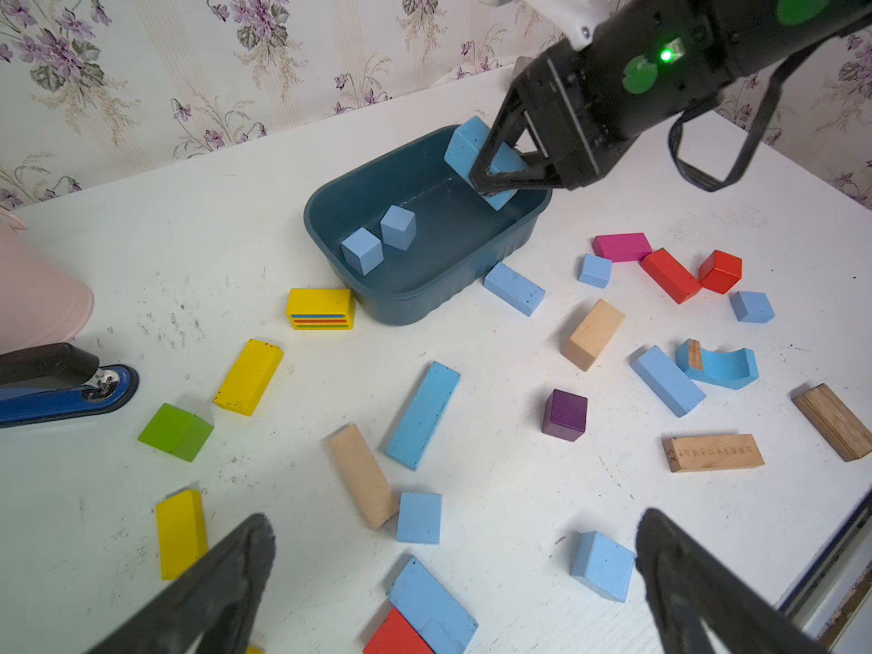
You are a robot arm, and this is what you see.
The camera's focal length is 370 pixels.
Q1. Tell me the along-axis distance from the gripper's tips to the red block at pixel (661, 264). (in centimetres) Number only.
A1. 33.4

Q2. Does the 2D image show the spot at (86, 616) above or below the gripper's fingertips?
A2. below

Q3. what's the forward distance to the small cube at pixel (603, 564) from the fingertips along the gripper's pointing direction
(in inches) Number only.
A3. 3.6

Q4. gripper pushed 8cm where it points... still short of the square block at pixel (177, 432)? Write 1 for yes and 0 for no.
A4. 1

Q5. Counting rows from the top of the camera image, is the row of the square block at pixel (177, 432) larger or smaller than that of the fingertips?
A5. smaller

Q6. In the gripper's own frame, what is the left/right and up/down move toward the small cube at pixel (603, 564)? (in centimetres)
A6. right 10.0 and down 16.5

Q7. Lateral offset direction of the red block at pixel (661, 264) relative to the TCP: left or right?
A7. right

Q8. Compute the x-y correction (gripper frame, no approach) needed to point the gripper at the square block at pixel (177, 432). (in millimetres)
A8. left 214 and down 110

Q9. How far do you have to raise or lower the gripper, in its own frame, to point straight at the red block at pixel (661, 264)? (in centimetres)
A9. down 4.5

